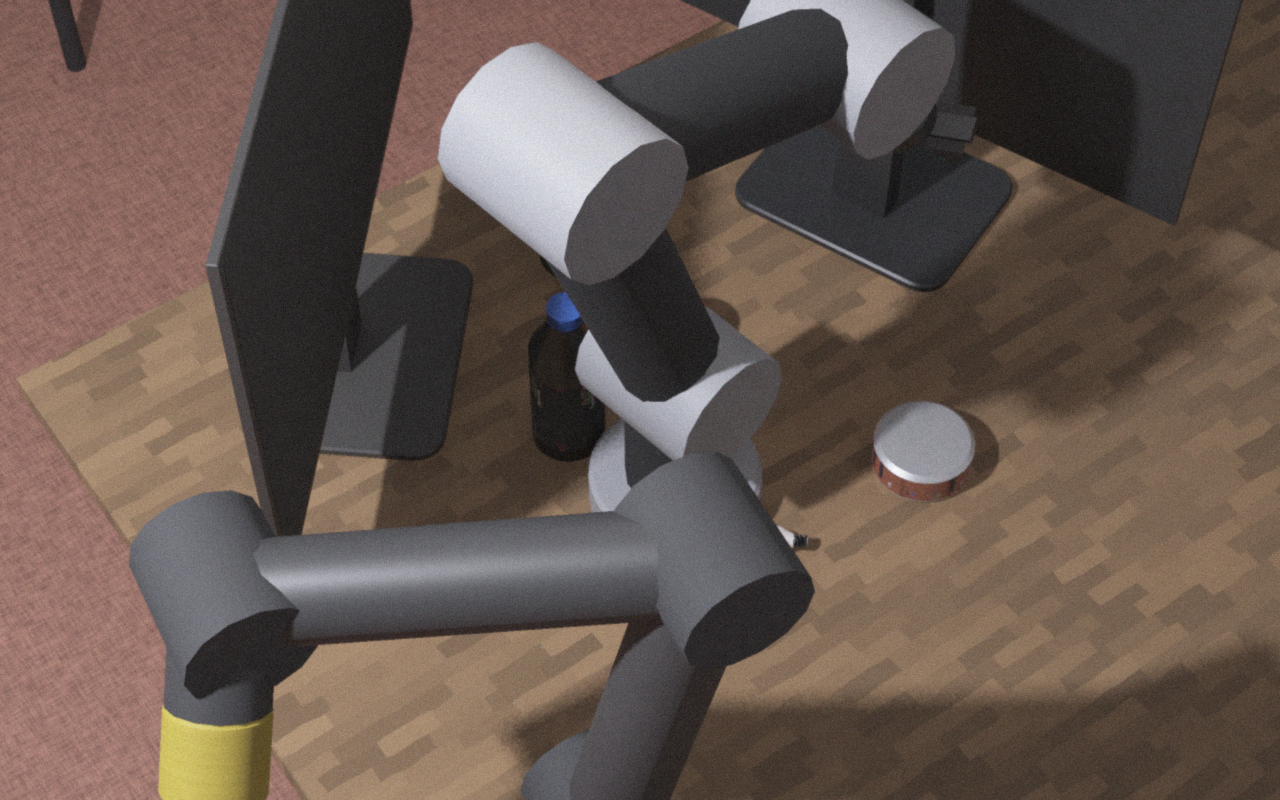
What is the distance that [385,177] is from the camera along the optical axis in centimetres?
305.8

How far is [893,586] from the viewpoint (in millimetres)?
1846

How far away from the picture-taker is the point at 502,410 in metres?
1.951

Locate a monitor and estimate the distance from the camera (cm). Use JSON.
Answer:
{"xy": [314, 259], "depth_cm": 171.4}

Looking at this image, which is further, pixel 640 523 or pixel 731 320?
pixel 731 320

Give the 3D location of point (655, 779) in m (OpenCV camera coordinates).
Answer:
(0.010, 0.242, 1.442)

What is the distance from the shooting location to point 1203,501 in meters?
1.898

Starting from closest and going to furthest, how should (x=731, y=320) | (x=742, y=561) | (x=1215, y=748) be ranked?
(x=742, y=561) < (x=1215, y=748) < (x=731, y=320)

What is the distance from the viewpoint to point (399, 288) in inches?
79.48

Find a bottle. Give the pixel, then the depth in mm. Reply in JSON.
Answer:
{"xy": [560, 388], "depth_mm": 1837}

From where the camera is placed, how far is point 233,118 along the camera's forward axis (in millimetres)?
3122

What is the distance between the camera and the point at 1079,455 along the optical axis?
1.926 meters

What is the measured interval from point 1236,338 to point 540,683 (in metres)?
0.700

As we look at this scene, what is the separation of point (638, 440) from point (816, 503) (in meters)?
0.190

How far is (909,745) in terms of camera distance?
5.771 feet

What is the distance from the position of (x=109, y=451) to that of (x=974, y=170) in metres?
0.825

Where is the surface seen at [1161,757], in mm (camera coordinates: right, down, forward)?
(404, 277, 1754)

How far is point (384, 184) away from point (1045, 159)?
1312 millimetres

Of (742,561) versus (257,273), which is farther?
(257,273)
